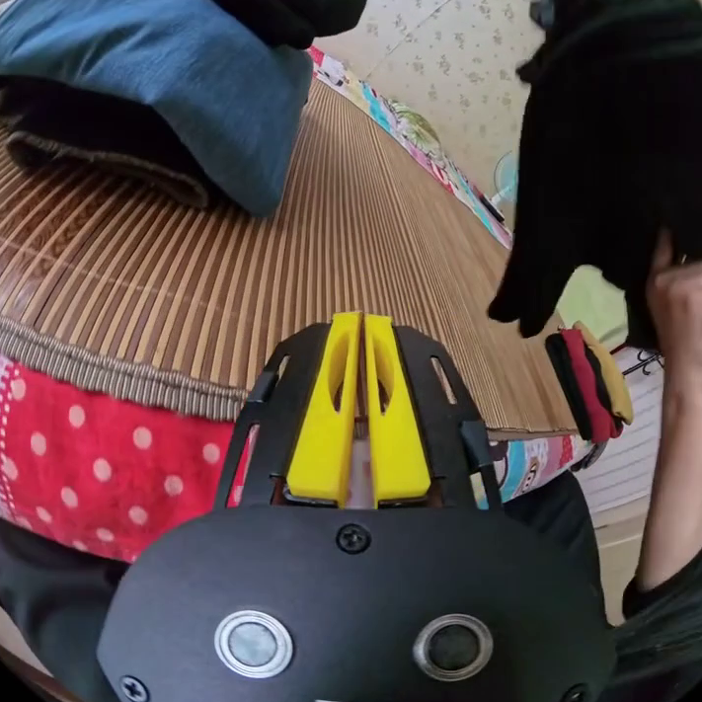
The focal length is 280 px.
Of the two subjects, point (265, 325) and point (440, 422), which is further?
point (265, 325)

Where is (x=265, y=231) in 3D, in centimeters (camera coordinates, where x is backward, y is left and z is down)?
(-21.1, 7.2, -9.7)

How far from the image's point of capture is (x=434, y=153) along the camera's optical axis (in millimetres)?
1053

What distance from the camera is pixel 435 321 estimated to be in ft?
1.075

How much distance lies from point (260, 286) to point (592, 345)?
3.228 ft

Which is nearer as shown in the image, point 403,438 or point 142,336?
point 403,438

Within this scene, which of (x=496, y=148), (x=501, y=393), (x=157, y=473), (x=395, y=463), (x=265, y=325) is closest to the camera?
(x=395, y=463)

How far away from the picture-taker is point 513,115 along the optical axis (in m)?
1.126

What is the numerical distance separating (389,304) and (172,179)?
0.224 metres

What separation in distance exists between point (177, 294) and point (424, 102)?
175.5 centimetres

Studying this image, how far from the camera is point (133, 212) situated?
14.1cm

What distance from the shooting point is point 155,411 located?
0.118 metres

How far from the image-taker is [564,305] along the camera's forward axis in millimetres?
1888

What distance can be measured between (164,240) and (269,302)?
0.084 meters

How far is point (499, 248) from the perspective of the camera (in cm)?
94.9

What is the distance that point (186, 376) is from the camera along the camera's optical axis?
0.434 ft

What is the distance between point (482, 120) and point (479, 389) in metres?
1.792

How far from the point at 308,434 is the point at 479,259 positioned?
0.695m

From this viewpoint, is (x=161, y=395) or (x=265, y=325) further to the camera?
(x=265, y=325)

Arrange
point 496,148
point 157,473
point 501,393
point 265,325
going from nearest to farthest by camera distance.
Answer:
1. point 157,473
2. point 265,325
3. point 501,393
4. point 496,148

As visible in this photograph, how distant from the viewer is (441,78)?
998 millimetres

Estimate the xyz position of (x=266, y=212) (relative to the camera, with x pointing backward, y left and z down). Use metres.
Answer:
(-0.195, 0.068, -0.106)

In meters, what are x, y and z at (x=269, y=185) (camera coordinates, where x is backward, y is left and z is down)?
(-0.173, 0.061, -0.117)
